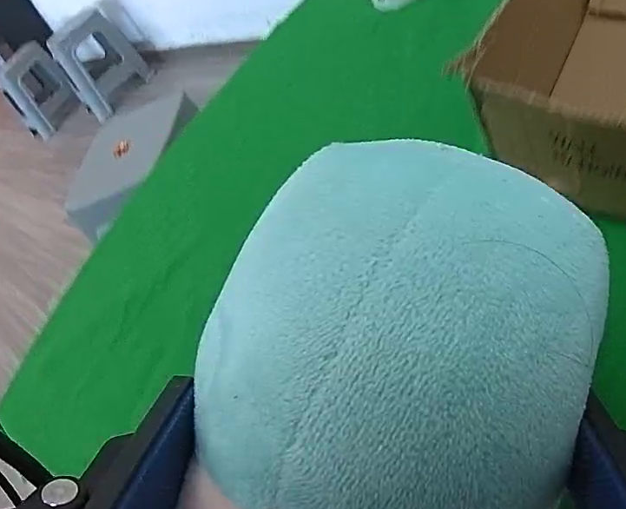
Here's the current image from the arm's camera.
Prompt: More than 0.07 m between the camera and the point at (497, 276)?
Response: Yes

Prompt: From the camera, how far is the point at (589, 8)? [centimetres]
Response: 37.0 cm

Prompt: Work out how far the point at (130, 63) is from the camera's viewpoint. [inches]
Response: 138.9 in

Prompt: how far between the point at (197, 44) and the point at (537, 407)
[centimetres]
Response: 353.5 cm

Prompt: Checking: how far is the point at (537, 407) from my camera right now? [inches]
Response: 3.5 in

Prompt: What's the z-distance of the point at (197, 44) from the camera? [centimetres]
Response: 324.1 cm

